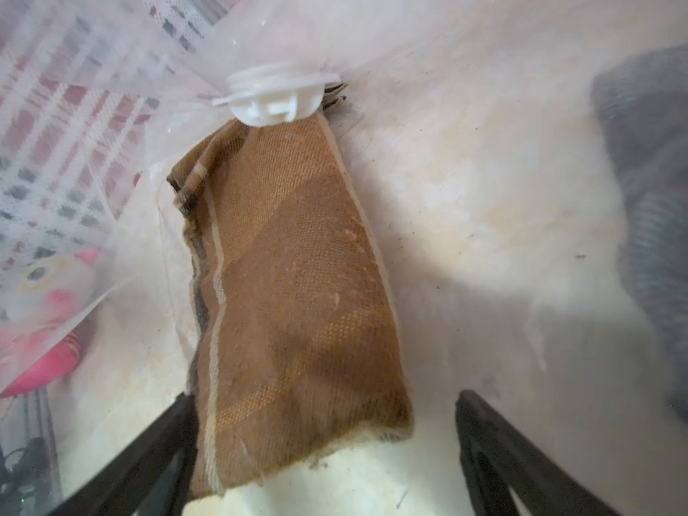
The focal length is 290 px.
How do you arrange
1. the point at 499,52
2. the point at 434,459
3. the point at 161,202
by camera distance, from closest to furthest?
the point at 434,459 < the point at 499,52 < the point at 161,202

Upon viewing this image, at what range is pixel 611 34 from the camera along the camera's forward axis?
16.0 cm

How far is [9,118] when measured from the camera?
41.9 centimetres

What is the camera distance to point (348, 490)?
0.470 ft

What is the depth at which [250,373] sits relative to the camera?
0.148m

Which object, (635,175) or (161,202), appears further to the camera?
(161,202)

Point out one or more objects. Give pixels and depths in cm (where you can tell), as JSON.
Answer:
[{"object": "round white valve", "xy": [273, 96]}, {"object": "scarf", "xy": [296, 290], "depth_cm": 15.7}]

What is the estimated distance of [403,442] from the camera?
141 mm

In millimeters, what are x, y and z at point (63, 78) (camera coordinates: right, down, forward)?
(-489, -291, 460)

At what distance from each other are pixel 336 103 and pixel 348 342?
0.214 m

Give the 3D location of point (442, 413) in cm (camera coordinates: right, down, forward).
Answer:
(4.5, 6.7, 13.8)

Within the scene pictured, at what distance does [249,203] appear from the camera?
0.732 ft

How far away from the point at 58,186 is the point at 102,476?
64.0cm

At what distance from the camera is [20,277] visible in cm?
37.4

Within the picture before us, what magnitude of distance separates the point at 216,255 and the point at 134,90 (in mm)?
534

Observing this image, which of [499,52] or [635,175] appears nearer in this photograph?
[635,175]

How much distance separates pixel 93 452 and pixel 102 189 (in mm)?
448

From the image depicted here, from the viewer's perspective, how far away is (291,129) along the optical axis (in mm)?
220
